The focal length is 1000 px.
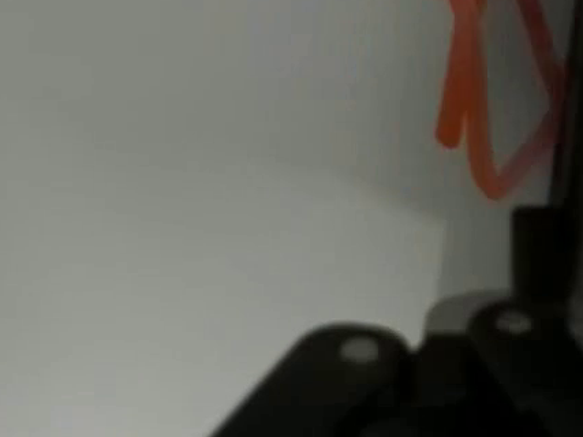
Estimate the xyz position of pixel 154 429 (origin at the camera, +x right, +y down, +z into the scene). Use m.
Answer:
(-0.029, 0.047, 0.241)

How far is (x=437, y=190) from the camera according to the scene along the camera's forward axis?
0.198 meters

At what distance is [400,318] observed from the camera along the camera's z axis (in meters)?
0.214

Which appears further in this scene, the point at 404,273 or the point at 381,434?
the point at 404,273

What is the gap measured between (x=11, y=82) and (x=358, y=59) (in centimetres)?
6.6

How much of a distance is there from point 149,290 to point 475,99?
82mm

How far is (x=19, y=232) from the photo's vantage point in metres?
0.222

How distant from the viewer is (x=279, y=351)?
22.4 centimetres

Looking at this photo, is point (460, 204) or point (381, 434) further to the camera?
point (460, 204)

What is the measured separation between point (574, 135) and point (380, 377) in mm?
59

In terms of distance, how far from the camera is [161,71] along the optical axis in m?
0.198

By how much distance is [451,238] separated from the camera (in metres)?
0.202

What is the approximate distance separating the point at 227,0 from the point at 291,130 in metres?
0.027

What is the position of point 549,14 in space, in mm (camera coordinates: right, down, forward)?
(46, -37, 175)

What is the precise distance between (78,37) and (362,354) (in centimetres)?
10.6

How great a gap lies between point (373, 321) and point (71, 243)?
0.063 m

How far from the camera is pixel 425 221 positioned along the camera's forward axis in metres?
0.202

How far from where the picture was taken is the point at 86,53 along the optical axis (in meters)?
0.200

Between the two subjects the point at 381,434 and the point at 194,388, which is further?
the point at 194,388

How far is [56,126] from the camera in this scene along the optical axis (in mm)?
209

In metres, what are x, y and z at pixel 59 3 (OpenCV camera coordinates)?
(-0.041, -0.040, 0.196)
